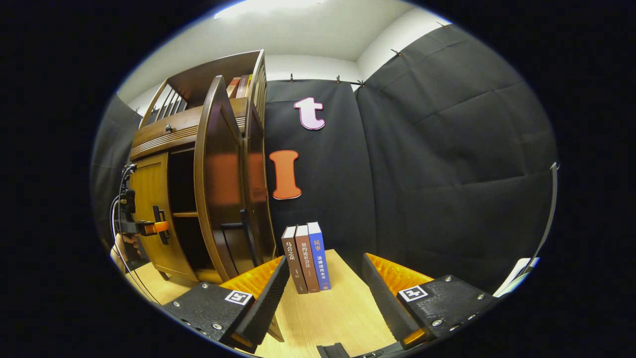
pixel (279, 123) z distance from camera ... 39 in
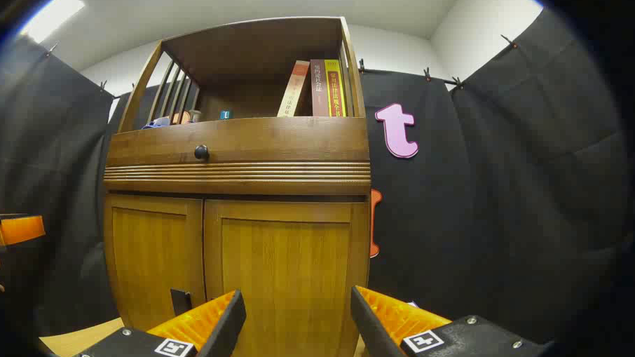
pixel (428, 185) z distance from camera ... 38 in
